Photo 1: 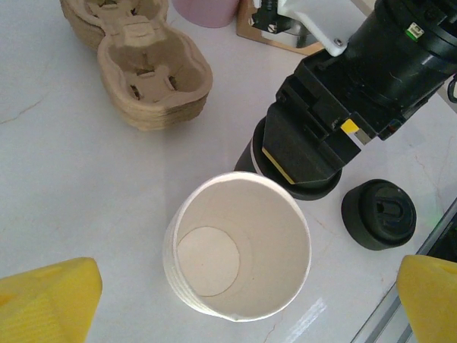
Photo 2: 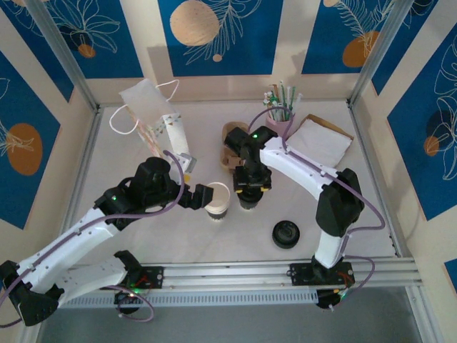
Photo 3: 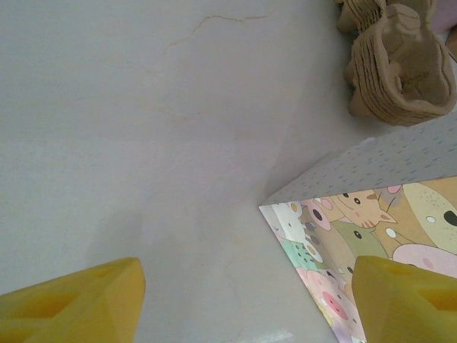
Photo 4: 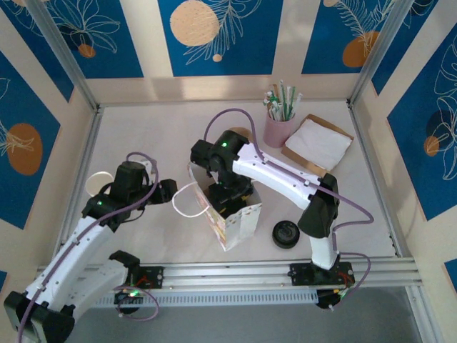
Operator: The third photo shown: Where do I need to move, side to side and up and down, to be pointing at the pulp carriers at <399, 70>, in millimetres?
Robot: right 176 millimetres; up 18 millimetres
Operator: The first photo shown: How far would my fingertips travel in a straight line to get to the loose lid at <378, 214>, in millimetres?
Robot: 315 millimetres
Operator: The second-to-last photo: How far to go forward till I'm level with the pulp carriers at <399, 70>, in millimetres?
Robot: 286 millimetres
